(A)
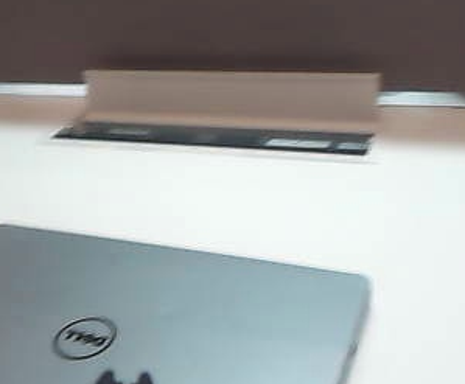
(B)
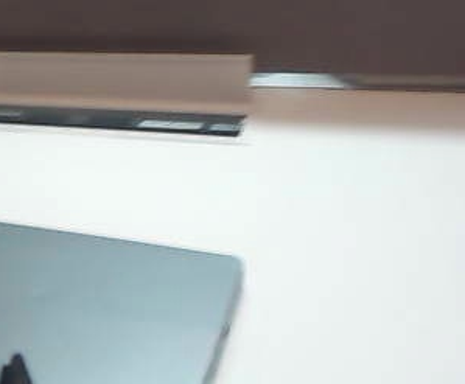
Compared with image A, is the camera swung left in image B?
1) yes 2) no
2
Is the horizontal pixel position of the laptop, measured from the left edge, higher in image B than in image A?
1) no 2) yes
1
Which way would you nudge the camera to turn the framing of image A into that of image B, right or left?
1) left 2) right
2
